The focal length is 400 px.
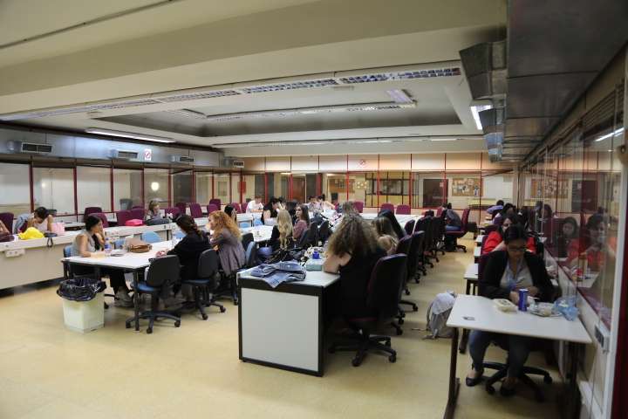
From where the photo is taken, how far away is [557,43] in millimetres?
1858

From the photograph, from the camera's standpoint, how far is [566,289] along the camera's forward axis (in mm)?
3252

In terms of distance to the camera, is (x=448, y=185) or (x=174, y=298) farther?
(x=448, y=185)

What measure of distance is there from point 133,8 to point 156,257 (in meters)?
2.66

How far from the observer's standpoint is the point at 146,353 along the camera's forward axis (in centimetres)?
384

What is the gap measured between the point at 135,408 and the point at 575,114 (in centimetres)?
414

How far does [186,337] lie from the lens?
425cm

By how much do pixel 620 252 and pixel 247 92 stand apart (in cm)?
439

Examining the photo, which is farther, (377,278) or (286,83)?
(286,83)

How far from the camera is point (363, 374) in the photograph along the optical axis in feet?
11.3

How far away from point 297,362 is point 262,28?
2.88 meters

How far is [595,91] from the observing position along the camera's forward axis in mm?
2646

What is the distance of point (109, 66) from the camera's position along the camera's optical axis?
14.0ft

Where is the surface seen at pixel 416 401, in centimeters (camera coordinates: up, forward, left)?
(-144, 301, -77)

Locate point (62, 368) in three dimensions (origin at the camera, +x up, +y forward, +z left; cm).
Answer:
(-140, 353, 221)

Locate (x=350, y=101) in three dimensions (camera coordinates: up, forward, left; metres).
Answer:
(1.92, 7.17, -0.65)

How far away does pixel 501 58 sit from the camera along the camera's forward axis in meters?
2.52

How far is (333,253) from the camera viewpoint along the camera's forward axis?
3.57 meters

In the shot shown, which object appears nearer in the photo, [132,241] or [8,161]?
[132,241]

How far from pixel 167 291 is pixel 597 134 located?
4.22 meters

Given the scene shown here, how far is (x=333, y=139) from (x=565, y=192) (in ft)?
24.4

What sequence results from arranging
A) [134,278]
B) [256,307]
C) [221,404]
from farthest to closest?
1. [134,278]
2. [256,307]
3. [221,404]

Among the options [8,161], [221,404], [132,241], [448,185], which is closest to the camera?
[221,404]
